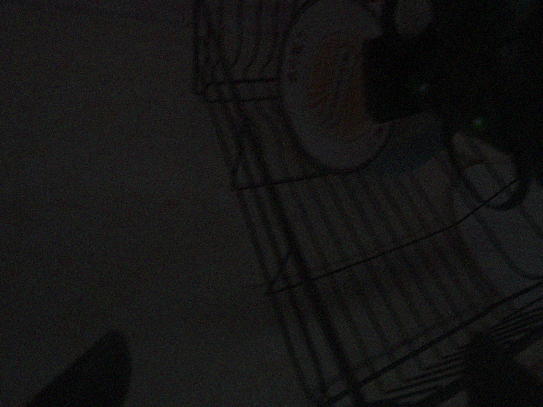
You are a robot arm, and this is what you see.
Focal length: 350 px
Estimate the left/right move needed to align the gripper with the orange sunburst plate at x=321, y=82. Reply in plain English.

It's 4.2 cm right.

